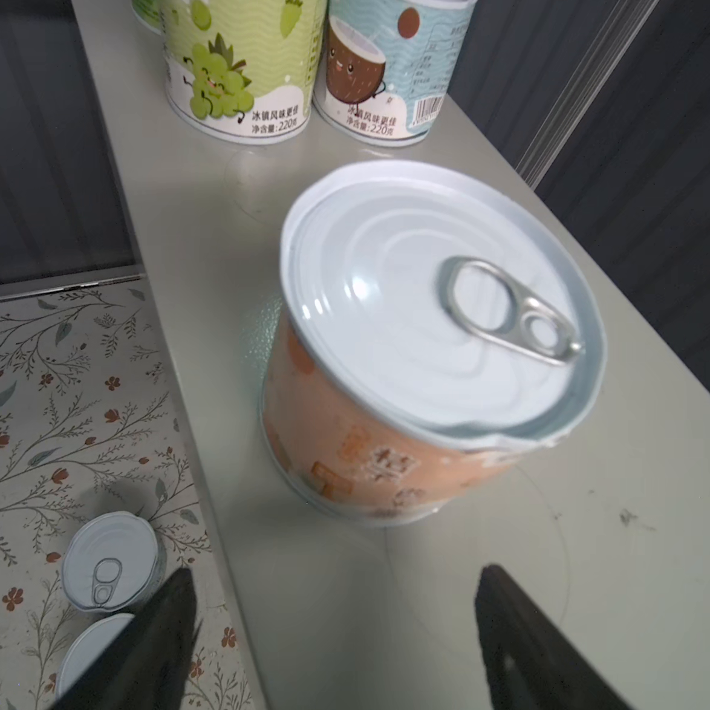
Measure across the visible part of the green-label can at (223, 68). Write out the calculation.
Real size ≈ 6.8 cm
Edges: (167, 68), (316, 68)
Apparent size = 316 - 167 = 149 px
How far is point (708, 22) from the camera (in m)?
0.520
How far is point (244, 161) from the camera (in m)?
0.194
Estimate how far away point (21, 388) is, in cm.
46.2
